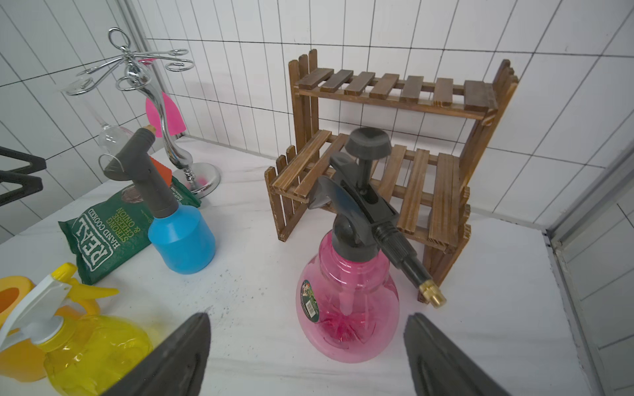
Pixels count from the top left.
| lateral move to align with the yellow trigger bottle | 11 inches left. |
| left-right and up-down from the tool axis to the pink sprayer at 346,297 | 2 inches right / 5 inches down. |
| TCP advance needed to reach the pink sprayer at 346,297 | 5 inches. |
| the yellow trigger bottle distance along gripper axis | 4 inches. |
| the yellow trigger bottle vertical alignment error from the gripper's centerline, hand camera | 8 inches down. |
